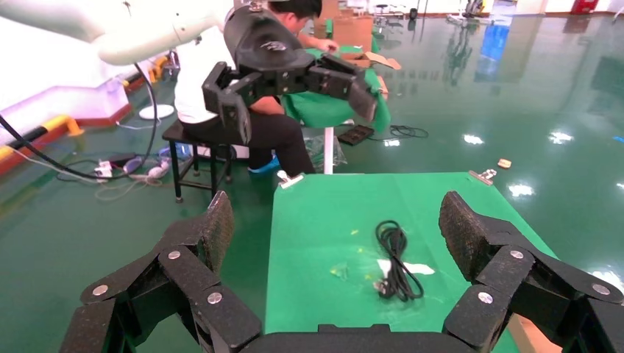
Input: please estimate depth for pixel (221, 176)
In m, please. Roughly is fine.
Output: 1.97
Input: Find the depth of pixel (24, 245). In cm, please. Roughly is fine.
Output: 156
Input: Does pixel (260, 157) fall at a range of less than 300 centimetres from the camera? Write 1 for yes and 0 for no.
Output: 1
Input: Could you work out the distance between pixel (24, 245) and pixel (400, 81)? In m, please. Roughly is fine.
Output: 3.52
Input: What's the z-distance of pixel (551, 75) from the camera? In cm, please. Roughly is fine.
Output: 382
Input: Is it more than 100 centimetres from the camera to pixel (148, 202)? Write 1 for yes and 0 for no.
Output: 1
